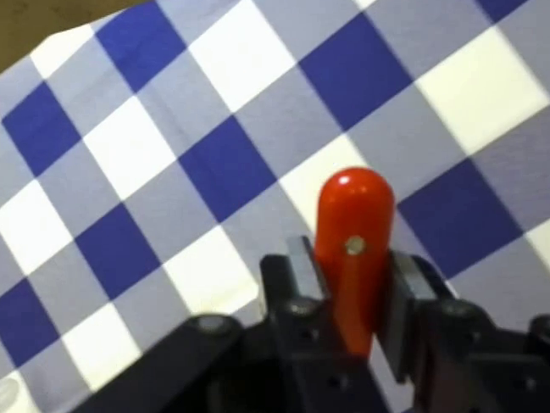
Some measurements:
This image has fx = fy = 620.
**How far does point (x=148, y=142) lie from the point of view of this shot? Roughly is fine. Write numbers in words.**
fourteen inches

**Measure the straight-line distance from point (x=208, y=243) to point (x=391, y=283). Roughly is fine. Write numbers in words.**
eight inches

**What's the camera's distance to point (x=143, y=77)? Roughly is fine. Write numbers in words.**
fourteen inches

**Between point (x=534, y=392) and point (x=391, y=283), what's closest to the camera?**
point (x=534, y=392)

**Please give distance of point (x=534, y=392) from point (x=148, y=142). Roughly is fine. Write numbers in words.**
eleven inches

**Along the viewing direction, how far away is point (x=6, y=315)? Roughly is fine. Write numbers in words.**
fifteen inches

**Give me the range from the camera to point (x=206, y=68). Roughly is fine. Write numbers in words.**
thirteen inches

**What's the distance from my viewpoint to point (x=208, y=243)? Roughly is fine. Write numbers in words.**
thirteen inches

